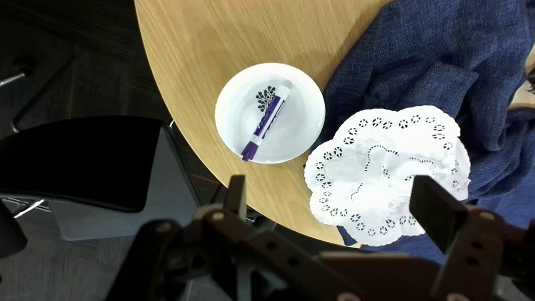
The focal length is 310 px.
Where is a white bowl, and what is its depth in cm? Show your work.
Position in the image: (292, 135)
Endpoints: (215, 113), (324, 113)
Span in pixels = 324 - 215 = 109 px
Physical span ~ 14.9 cm
Depth = focal length * physical span / span in pixels = 310 * 14.9 / 109 = 42.4 cm
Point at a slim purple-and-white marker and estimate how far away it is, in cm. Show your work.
Position in the image: (283, 90)
Endpoints: (243, 160), (286, 86)
Span in pixels = sqrt((286 - 243)**2 + (160 - 86)**2) = 86 px
Physical span ~ 11.8 cm
Depth = focal length * physical span / span in pixels = 310 * 11.8 / 86 = 42.5 cm
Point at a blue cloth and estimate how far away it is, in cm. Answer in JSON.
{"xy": [439, 52], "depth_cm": 42.5}
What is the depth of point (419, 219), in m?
0.15
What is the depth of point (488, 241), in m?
0.09
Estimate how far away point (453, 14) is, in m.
0.40
